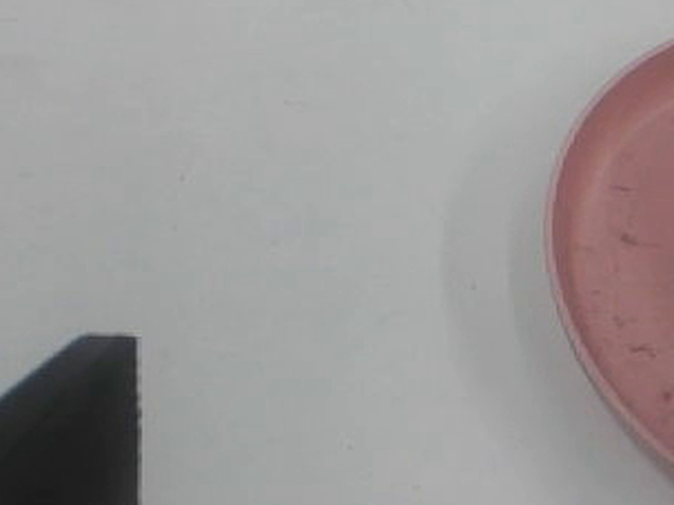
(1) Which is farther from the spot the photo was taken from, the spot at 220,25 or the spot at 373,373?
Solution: The spot at 220,25
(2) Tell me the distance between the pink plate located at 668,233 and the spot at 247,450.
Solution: 167 mm
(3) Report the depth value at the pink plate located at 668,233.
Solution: 399 mm
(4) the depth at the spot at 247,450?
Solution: 376 mm
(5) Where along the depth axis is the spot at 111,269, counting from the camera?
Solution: 417 mm
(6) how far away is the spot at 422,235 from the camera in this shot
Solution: 413 mm
